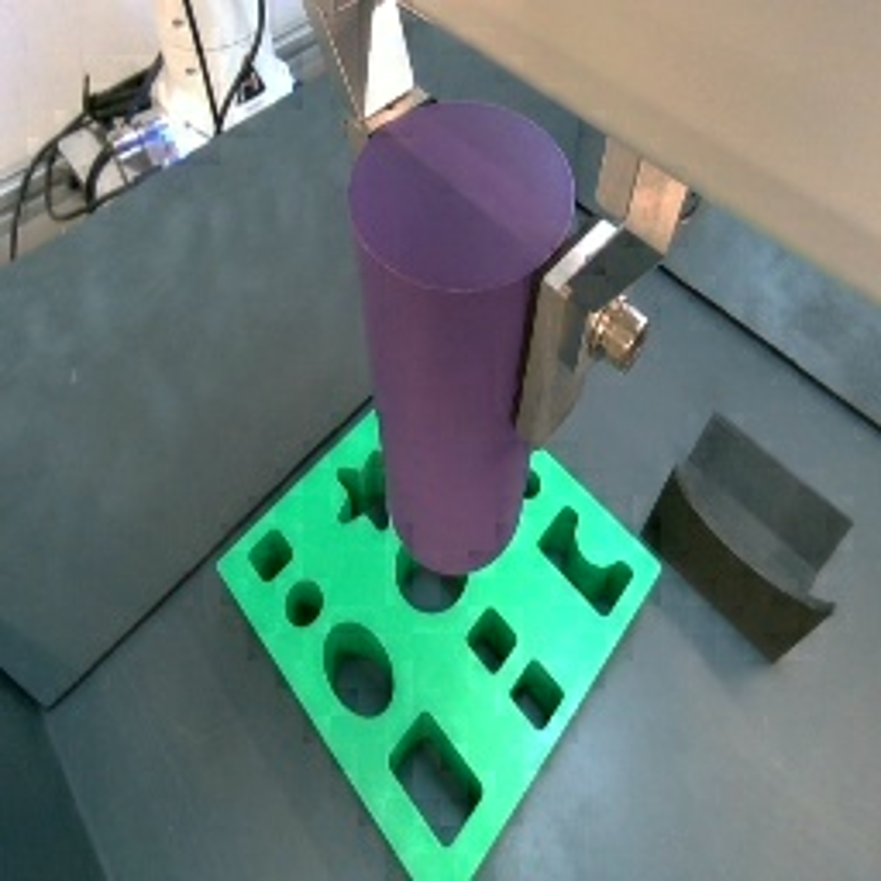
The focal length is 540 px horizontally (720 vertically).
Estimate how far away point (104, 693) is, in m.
0.40
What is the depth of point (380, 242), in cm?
11.0
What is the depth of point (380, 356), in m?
0.13
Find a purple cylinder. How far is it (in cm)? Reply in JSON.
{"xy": [449, 349], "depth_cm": 11.4}
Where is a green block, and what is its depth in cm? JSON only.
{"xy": [308, 590], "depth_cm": 39.1}
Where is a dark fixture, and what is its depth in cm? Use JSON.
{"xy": [748, 528], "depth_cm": 45.7}
